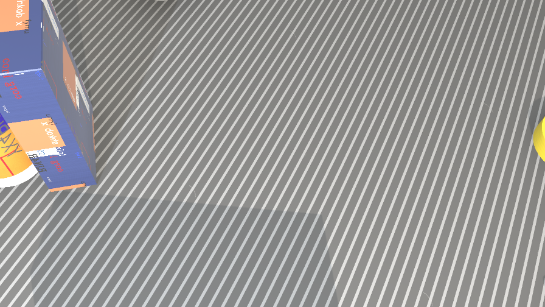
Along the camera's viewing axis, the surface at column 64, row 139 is 42.3 centimeters out.
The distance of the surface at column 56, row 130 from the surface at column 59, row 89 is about 3.3 centimeters.
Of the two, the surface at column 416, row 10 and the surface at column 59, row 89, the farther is the surface at column 416, row 10.
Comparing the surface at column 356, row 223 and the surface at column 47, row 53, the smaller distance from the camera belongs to the surface at column 47, row 53.
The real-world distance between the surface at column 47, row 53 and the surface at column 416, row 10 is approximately 43.2 centimeters.
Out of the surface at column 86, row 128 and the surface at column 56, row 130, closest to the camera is the surface at column 56, row 130.
